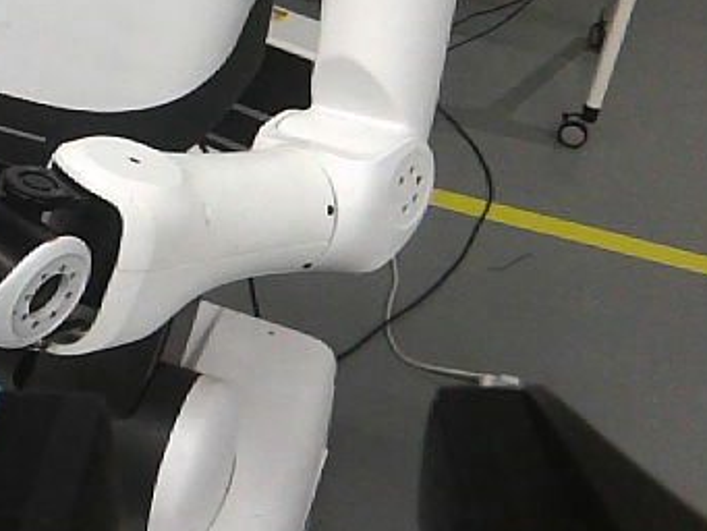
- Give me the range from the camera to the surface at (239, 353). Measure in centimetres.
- 122.0 cm.
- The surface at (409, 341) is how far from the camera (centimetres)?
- 171.3 cm.
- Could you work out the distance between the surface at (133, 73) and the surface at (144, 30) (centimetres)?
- 3.1 cm.
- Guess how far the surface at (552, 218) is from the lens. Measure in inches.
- 79.1 in.
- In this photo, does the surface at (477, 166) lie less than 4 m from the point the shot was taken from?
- Yes.
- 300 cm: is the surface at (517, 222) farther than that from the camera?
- No.
